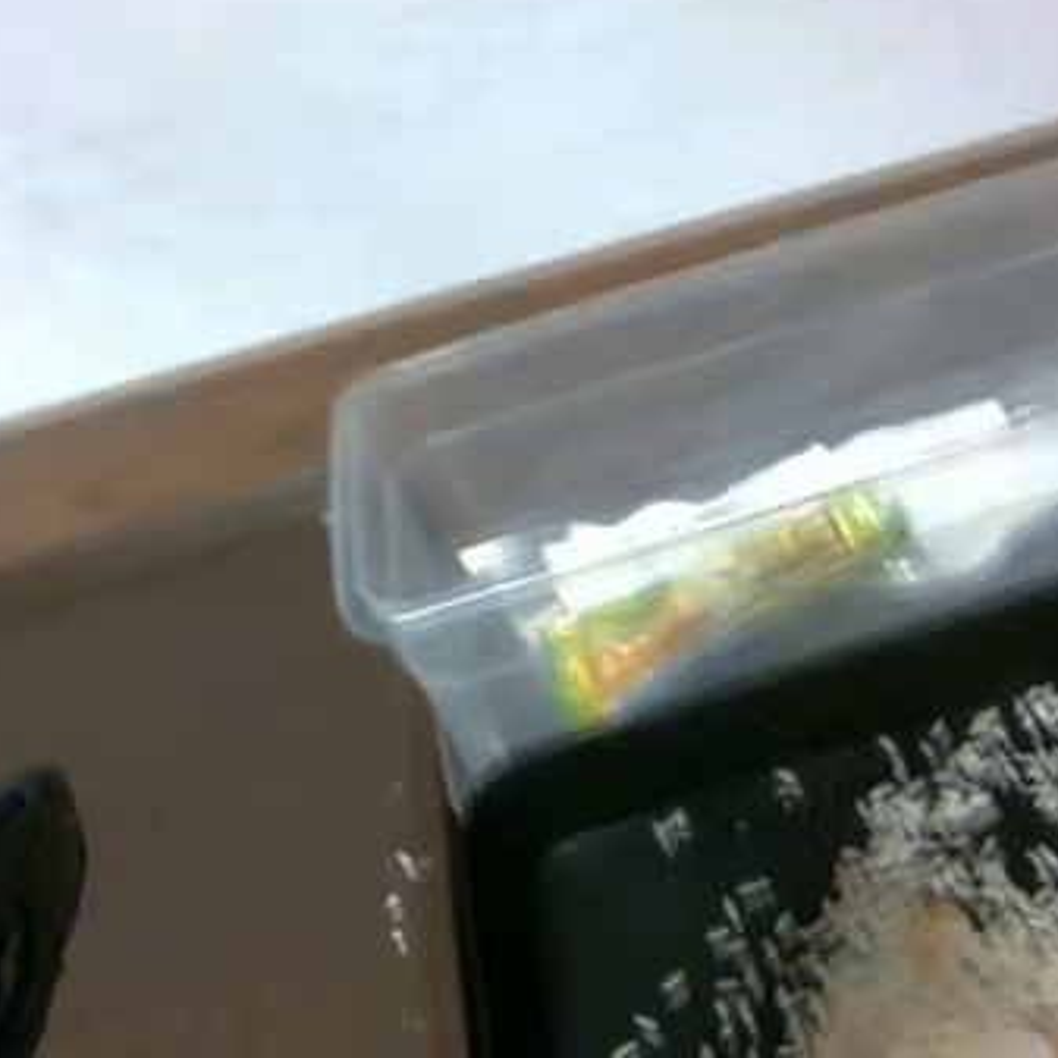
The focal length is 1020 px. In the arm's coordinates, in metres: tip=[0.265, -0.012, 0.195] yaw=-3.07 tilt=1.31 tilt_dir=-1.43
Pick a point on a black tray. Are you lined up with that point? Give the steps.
Black tray: at (588, 912)
Spot straight below the gripper: below the image
Error right in the image ~ -0.048 m
Error up in the image ~ 0.103 m
Image right, in the arm's axes = (cos(yaw), sin(yaw)) = (cos(-3.07), sin(-3.07)) = (-0.997, -0.072)
Image up, in the arm's axes = (-sin(yaw), cos(yaw)) = (0.072, -0.997)
Move = error right * image right + error up * image up = -0.048 * (-0.997, -0.072) + 0.103 * (0.072, -0.997) = (0.055, -0.099) m
Target = tip + move = (0.265, -0.012) + (0.055, -0.099) = (0.320, -0.111) m
Length of the move = sqrt(0.055**2 + (-0.099)**2) = 0.113 m
Lined up (within 0.02 m)? 0.113 >= 0.02, so no
